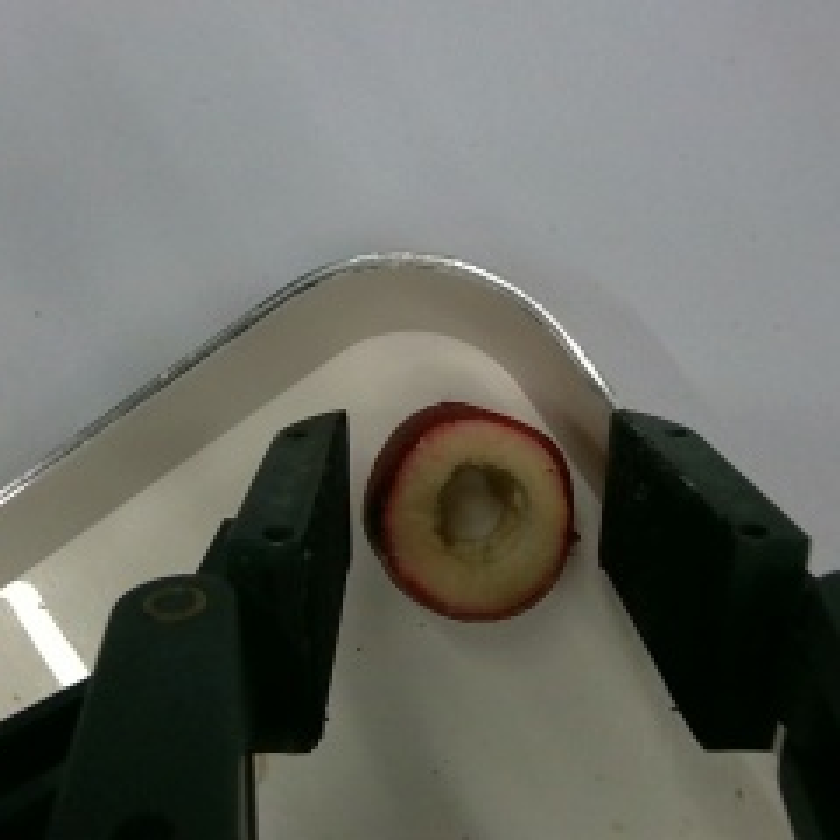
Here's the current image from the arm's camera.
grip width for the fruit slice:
0.029 meters
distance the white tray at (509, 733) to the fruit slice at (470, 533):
0.034 meters
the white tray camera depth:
0.119 meters
